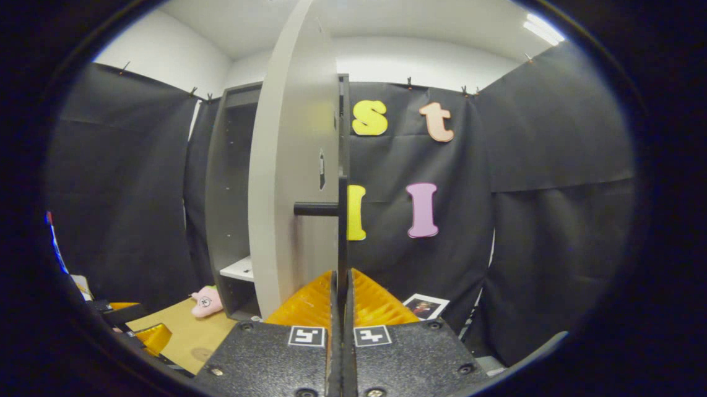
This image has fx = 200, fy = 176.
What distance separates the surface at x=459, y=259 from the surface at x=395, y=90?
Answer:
approx. 1.014 m
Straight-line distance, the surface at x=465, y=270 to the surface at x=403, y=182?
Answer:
approx. 0.576 m
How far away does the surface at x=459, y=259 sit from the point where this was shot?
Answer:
approx. 0.801 m
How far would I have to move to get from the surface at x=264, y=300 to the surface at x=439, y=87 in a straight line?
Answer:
approx. 1.215 m
